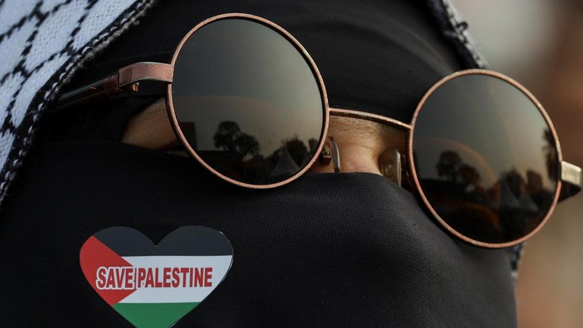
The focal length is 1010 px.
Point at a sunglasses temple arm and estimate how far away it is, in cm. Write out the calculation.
Pixel: (116, 84)
Opposite edges: (57, 102), (172, 66)
Span in the image = sqrt((172 - 57)^2 + (102 - 66)^2) = 121 px
Real span: about 3.2 cm
Distance = focal length * real span / span in the image = 1010 * 3.2 / 121 = 26.7 cm
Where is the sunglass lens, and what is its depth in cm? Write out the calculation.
Pixel: (485, 158)
Opposite edges: (458, 76), (514, 241)
Span in the image = sqrt((514 - 458)^2 + (241 - 76)^2) = 174 px
Real span: about 5.4 cm
Distance = focal length * real span / span in the image = 1010 * 5.4 / 174 = 31.3 cm
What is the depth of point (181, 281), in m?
0.266
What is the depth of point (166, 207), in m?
0.270
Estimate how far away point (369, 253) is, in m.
0.272
